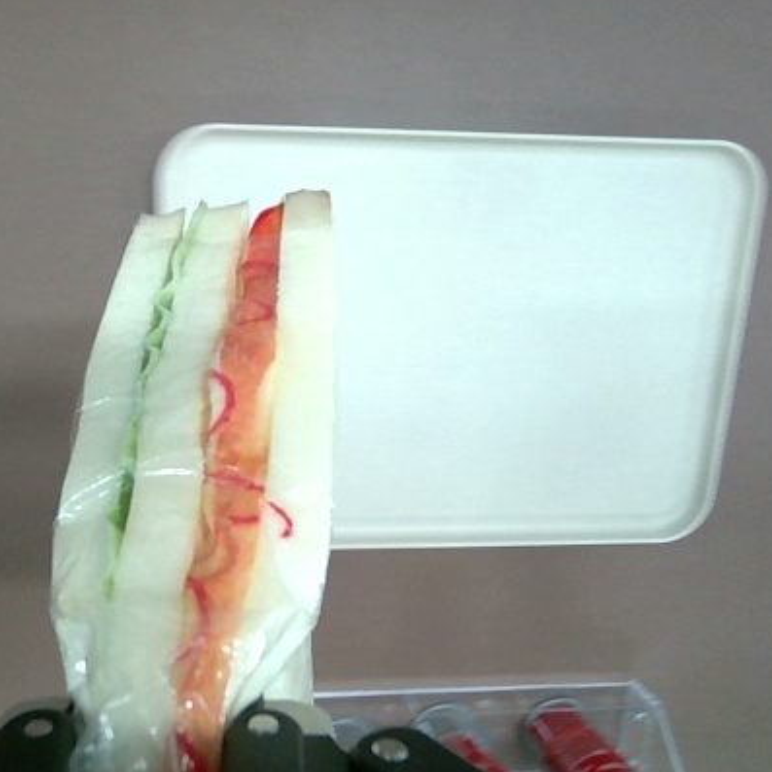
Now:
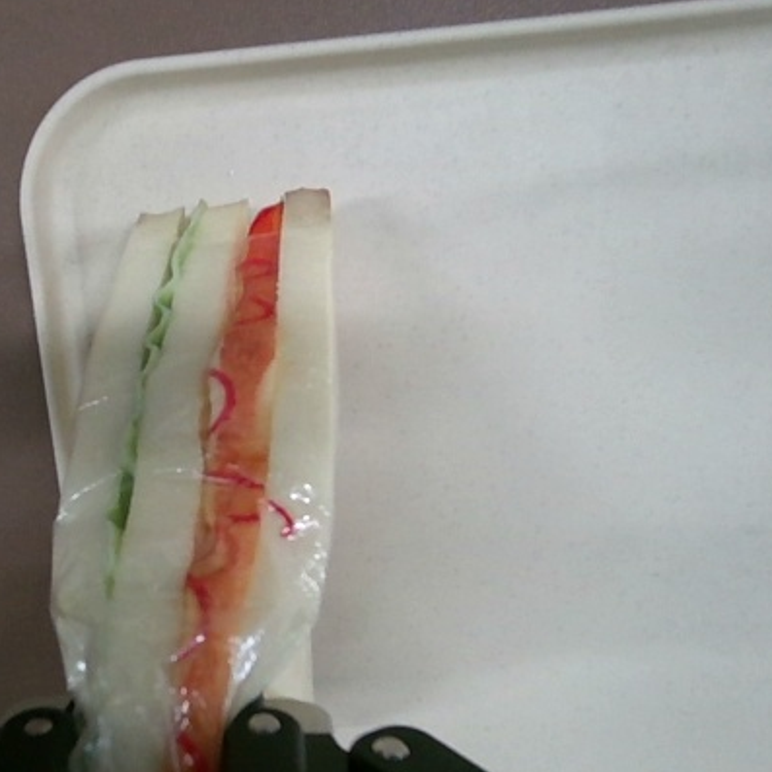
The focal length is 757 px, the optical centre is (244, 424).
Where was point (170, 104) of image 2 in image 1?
[232, 139]
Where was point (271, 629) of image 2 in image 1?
moved
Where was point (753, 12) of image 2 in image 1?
[461, 135]
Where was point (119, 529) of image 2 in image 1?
moved
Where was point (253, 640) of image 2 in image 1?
moved
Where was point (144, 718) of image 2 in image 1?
moved
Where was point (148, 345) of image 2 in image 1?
moved
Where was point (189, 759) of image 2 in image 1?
moved
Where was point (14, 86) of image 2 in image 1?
[163, 122]
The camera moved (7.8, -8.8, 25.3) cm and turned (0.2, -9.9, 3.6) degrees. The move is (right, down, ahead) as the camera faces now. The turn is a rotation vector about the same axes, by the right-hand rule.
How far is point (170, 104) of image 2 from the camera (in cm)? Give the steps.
In image 1: (232, 139)
Lens distortion: small
Without the rotation = (232, 139) rotated by (-0.2, 9.9, -3.6) degrees = (346, 136)
Disparity in x = 346 - 170 = 176 px
Pixels from centre = 346 - 244 = 102 px
Depth = (focal length × move right - pixels from centre × move ahead) / disparity = (757 × 7.8 - 102 × 25.3) / 176 = (5904.6 - 2580.6) / 176 = 3324 / 176 = 18.9 cm
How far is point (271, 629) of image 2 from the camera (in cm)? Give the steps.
In image 1: it moved, so can't triangulate
Depth by eye ≈ 12.4 cm
